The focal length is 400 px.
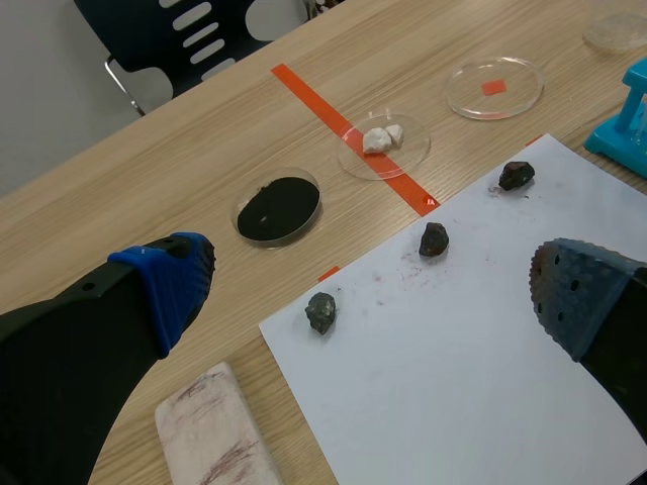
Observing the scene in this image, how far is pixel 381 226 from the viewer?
339mm

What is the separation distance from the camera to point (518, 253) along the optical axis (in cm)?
29.4

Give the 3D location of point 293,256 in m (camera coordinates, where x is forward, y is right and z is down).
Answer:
(0.345, -0.029, 0.005)

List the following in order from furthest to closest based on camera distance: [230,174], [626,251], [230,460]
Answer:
[230,174]
[626,251]
[230,460]

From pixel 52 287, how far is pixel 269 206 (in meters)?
0.239

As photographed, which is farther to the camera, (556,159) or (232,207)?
(232,207)

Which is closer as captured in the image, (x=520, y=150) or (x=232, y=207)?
(x=520, y=150)

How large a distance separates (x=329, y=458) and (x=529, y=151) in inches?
11.50

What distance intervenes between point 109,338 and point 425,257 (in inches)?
10.36

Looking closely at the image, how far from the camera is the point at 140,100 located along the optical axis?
42.94 inches

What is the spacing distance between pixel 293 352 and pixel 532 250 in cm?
19.2

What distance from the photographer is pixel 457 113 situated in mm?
391

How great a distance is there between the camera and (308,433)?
261 mm

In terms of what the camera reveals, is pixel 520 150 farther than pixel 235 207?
No

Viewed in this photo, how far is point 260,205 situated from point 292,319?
0.427 ft

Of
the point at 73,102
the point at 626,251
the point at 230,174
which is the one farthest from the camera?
the point at 73,102

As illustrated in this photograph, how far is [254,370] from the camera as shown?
0.971 ft

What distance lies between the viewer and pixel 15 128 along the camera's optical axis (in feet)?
3.402

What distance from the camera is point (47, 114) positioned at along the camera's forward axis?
1.054 meters

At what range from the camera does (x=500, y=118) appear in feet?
1.220

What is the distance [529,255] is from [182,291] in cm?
26.5

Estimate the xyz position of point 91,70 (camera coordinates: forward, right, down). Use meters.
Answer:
(1.040, -0.624, -0.477)

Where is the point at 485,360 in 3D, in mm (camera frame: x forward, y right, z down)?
(259, 104, 72)
